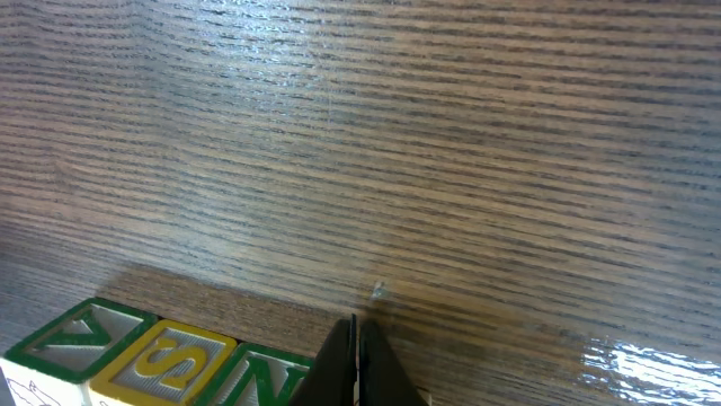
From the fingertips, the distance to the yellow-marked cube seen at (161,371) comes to 57 millimeters.
